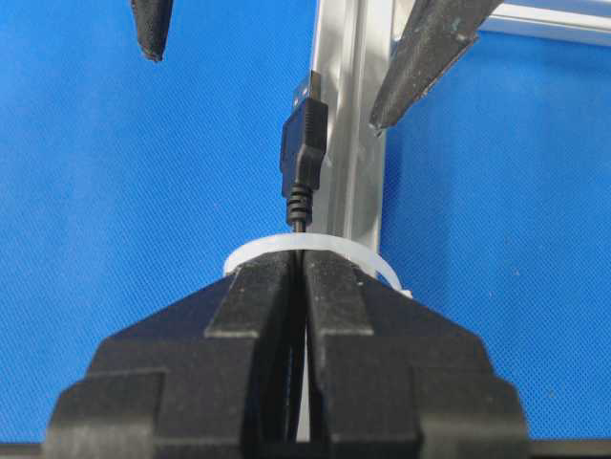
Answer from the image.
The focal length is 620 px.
I need to know which is nearer the camera, the point at column 361, row 350 or the point at column 104, row 222.
A) the point at column 104, row 222
B) the point at column 361, row 350
B)
